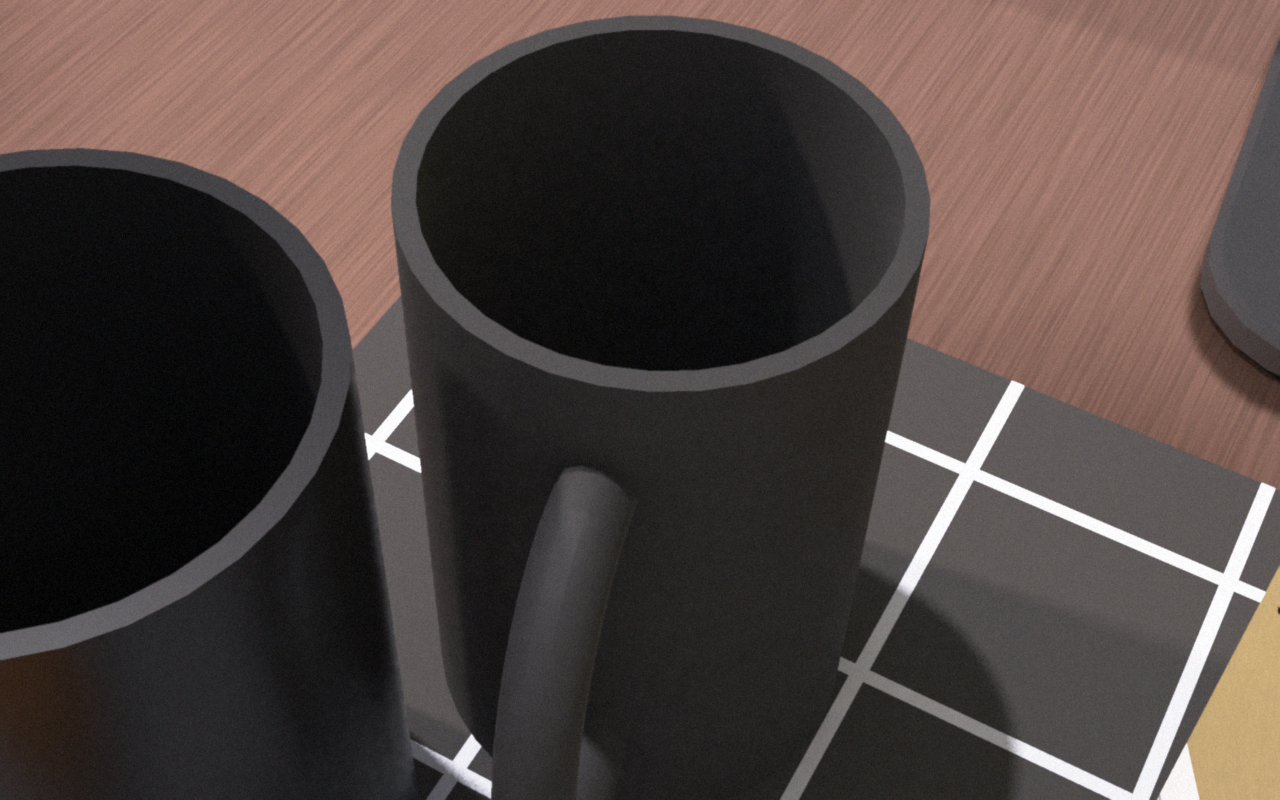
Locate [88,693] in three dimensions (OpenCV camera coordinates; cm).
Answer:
(-5.4, 2.9, 17.7)

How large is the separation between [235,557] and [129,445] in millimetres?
82

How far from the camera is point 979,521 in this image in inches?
12.48

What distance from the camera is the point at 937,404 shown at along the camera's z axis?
0.33 meters

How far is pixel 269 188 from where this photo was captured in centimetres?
36.6

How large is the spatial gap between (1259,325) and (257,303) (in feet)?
0.66

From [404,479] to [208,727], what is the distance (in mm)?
130

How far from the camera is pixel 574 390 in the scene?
203mm

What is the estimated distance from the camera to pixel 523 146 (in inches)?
9.79

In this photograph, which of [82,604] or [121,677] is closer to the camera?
[121,677]

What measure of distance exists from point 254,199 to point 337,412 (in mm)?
34

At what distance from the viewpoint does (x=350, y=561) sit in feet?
0.67

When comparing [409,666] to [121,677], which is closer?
[121,677]

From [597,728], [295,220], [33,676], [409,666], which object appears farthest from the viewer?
[295,220]

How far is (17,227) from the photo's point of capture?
218 millimetres

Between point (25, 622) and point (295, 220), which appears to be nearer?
point (25, 622)

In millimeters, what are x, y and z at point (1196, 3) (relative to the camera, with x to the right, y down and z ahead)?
(127, -91, 412)

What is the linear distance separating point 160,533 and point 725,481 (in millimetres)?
98

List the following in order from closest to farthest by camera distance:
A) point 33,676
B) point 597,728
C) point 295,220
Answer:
1. point 33,676
2. point 597,728
3. point 295,220

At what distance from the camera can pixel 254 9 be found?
403 millimetres

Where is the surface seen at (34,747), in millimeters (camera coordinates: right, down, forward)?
(-61, 35, 182)

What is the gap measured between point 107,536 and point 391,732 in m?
0.06

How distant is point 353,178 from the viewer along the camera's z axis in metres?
0.37
